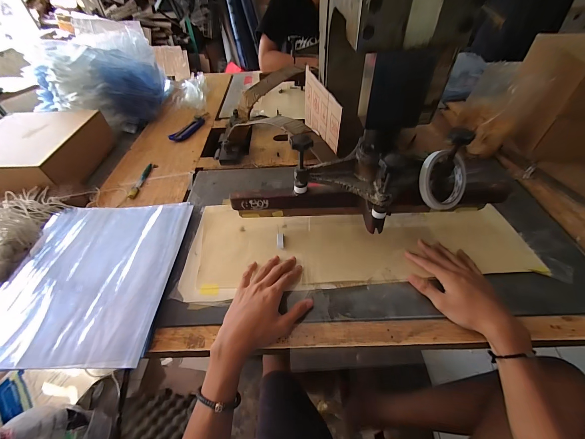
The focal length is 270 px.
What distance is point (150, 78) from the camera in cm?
93.3

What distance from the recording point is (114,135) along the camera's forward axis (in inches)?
32.77

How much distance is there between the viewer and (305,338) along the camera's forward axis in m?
0.386

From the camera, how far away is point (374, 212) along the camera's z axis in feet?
1.371

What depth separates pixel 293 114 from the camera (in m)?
0.877

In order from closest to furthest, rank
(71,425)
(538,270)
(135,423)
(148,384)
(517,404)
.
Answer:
1. (517,404)
2. (538,270)
3. (71,425)
4. (135,423)
5. (148,384)

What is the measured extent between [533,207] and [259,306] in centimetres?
57.3

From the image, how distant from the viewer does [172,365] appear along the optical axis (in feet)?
3.887

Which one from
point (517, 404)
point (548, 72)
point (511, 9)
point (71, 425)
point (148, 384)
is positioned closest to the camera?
point (517, 404)

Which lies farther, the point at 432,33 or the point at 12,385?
the point at 12,385

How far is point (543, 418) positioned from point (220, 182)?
65.3 centimetres

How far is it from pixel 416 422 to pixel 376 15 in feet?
2.433

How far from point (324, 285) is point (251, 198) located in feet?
0.635

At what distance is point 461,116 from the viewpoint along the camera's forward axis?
69.3 centimetres

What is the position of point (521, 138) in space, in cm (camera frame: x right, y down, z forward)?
(55.9, -19.9, 65.3)

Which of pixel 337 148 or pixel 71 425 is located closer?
pixel 337 148

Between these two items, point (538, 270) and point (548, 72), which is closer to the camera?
point (538, 270)

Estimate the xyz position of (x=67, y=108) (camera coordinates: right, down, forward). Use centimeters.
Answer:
(-64.9, -32.2, 77.2)

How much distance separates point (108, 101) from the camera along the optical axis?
791mm

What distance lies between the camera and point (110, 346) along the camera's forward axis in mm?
375

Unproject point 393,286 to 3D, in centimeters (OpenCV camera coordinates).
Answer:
(16.5, 10.9, 43.5)

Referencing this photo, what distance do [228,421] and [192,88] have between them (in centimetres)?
106.6

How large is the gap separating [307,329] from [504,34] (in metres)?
2.054
